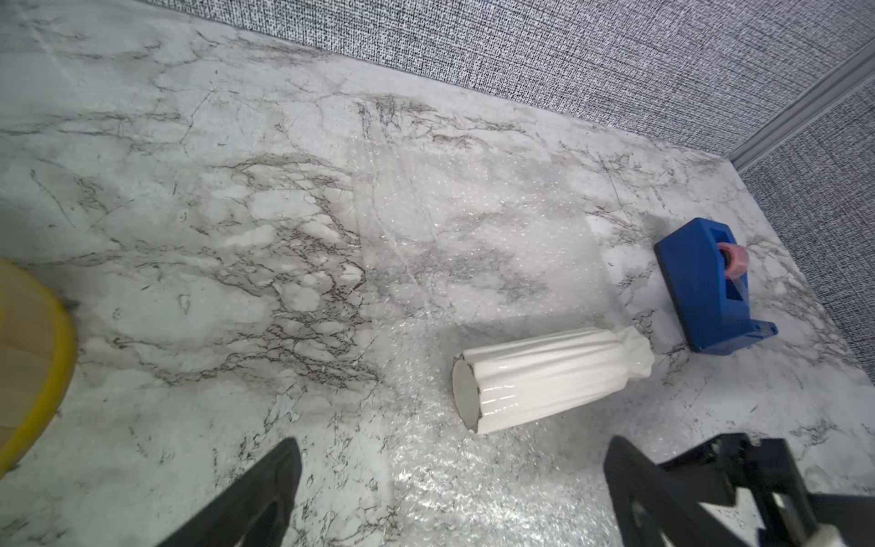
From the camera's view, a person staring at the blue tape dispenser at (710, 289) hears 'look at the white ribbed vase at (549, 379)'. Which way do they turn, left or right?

left

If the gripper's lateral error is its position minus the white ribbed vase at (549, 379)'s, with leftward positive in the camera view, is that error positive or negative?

positive

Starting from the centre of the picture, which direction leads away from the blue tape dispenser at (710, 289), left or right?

left

